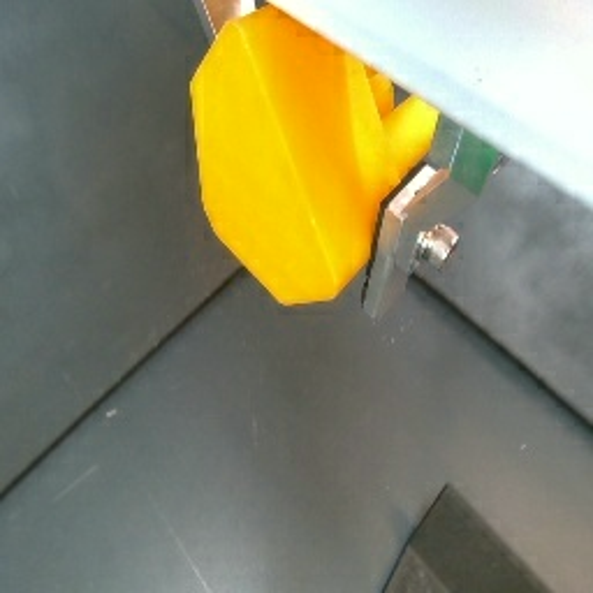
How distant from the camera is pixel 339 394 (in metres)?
0.283

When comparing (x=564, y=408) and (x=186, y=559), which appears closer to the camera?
(x=186, y=559)

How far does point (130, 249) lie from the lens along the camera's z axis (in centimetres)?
27.1

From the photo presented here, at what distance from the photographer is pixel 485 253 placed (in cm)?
30.1

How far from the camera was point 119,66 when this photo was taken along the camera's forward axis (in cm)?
26.0

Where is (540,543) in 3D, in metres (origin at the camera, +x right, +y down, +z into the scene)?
(0.168, 0.123, 0.241)

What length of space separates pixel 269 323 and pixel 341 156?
200 mm

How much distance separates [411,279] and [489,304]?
0.221 ft

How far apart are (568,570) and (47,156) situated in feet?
1.308

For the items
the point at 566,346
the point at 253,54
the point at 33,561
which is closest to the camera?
the point at 253,54

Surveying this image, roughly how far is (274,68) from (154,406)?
0.224 m

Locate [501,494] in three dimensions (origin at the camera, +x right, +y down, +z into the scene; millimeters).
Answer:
(150, 104, 254)

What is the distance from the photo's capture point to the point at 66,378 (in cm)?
25.3

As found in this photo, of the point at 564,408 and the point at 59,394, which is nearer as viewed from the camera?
the point at 59,394

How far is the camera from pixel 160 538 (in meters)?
0.234

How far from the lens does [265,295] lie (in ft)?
1.056

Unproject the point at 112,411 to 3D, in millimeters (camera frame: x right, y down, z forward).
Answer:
(-133, 63, 270)

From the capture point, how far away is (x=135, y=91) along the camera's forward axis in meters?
0.267

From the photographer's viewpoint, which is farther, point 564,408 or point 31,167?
point 564,408

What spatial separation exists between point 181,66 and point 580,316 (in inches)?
13.37

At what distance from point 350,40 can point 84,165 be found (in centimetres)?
23.4

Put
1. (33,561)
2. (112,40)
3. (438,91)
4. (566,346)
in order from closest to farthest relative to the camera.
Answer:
(438,91) < (33,561) < (112,40) < (566,346)

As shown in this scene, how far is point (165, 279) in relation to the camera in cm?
28.8
